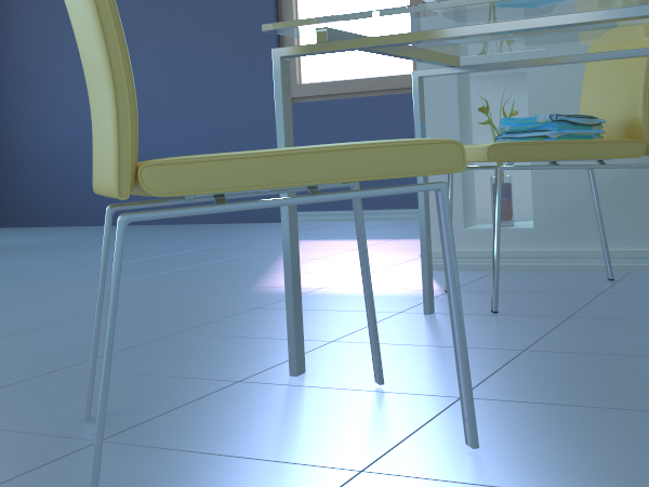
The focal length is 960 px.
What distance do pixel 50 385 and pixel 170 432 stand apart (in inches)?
16.4

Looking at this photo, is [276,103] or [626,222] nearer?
[276,103]

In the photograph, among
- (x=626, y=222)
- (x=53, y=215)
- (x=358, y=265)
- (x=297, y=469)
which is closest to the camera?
(x=297, y=469)

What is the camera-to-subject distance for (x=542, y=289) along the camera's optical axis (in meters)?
2.50

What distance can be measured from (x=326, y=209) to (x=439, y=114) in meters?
2.71

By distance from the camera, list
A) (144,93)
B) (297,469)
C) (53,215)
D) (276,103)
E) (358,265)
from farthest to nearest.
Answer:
(53,215) > (144,93) > (358,265) > (276,103) > (297,469)

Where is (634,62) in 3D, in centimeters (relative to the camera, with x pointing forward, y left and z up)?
(227, -74, 43)

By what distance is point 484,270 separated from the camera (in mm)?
2936

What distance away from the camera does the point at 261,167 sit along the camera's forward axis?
1088mm

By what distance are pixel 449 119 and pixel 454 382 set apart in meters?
1.54

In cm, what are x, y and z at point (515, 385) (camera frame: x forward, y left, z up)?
(150, -29, -22)

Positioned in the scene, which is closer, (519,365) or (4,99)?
(519,365)

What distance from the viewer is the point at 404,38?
148 cm

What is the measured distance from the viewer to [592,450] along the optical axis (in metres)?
1.16

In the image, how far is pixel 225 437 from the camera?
1.29 meters

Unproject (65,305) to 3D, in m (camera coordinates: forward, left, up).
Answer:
(2.64, 0.71, -0.17)

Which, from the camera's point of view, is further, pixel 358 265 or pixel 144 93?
pixel 144 93

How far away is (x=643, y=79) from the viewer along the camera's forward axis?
86.7 inches

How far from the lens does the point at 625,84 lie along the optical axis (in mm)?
2307

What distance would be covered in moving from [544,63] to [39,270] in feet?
7.62

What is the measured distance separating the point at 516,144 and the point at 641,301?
0.47m

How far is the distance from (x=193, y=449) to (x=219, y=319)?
1.03 m

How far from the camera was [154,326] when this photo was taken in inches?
87.6
